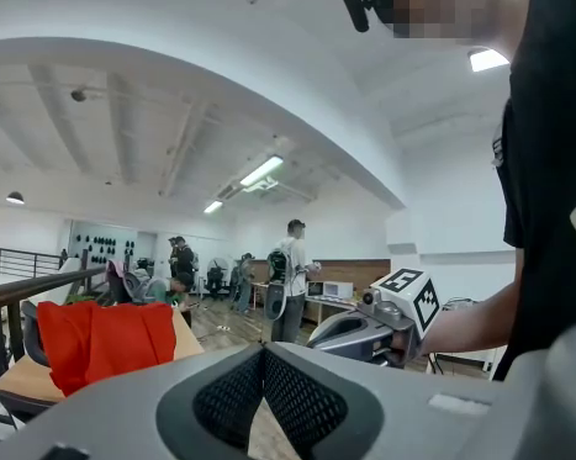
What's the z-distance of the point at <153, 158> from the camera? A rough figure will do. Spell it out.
twelve feet

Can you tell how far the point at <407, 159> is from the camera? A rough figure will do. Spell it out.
nine feet

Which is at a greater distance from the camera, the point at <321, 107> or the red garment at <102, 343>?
the point at <321, 107>

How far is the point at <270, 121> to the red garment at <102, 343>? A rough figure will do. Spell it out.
five feet

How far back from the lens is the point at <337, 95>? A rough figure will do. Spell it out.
five feet

